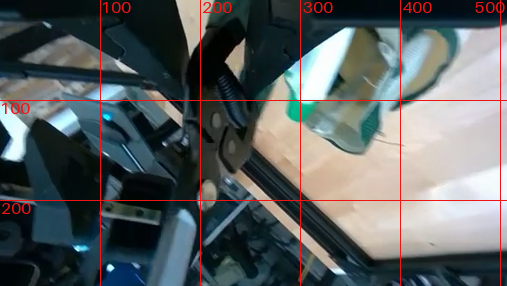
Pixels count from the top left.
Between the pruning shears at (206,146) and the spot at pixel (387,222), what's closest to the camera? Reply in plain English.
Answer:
The pruning shears at (206,146) is closest.
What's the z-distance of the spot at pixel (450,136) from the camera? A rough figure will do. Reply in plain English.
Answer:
Maybe 29 centimeters.
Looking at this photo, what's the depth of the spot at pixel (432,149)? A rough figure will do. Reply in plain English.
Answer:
Maybe 31 centimeters.
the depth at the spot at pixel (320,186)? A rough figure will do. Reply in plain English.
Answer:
49 centimeters from the camera.
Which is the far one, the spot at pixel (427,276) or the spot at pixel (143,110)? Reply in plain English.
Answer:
The spot at pixel (143,110) sits farther back.
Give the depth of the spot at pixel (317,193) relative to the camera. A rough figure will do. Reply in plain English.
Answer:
51 centimeters.
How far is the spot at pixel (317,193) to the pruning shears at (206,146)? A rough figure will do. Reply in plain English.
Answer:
Roughly 44 centimeters in a straight line.
